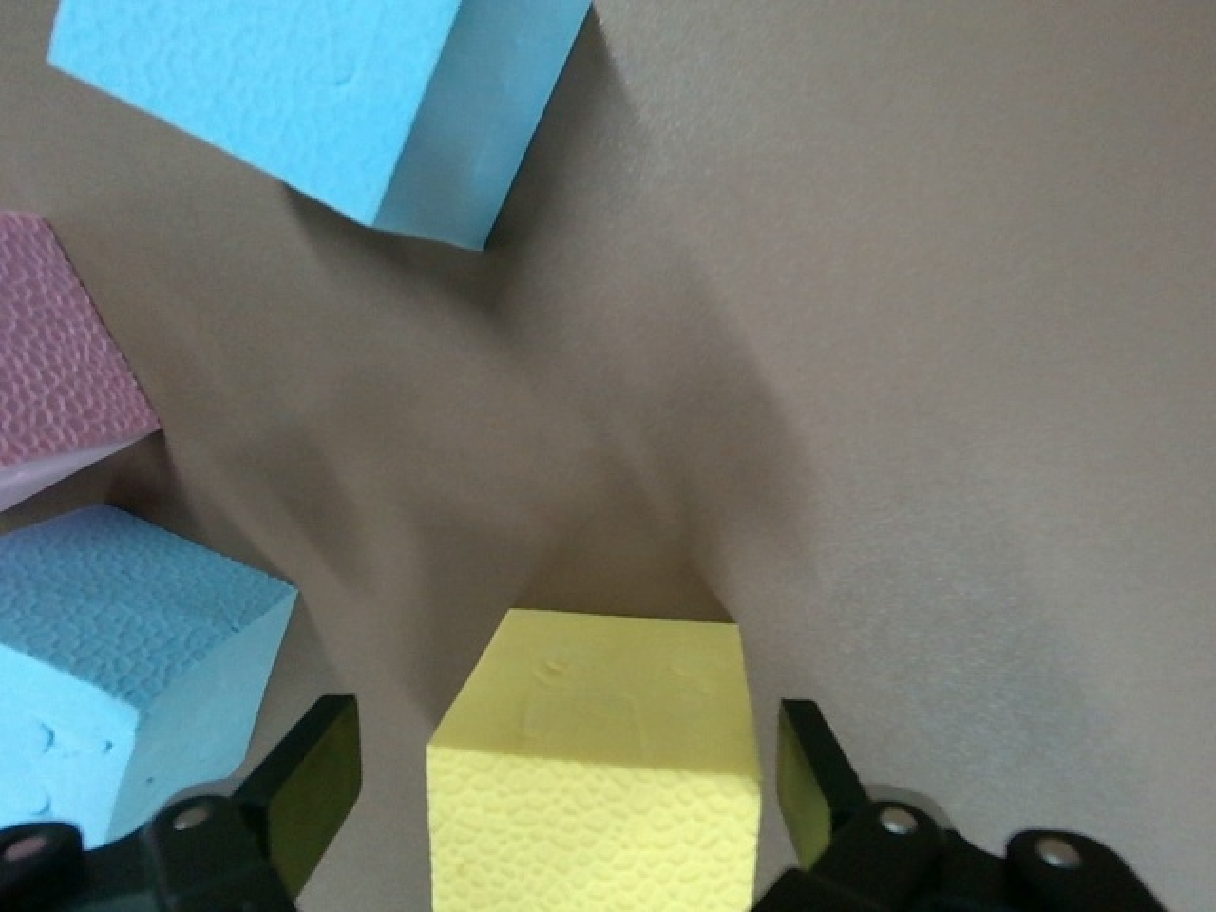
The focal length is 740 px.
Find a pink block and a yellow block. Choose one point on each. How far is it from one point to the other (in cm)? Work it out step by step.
Pink block: at (73, 407), depth ≈ 16.9 cm
Yellow block: at (593, 768), depth ≈ 13.0 cm
Difference across the image ≈ 13.9 cm
Depth difference = 16.9 - 13.0 = 3.9 cm
Distance = √(difference across the image² + depth difference²) = √(13.9² + 3.9²) = 14.4 cm
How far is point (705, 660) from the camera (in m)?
0.167
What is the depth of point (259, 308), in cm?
18.3
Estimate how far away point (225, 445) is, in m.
0.192
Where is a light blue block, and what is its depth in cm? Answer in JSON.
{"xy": [394, 109], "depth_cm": 11.2}
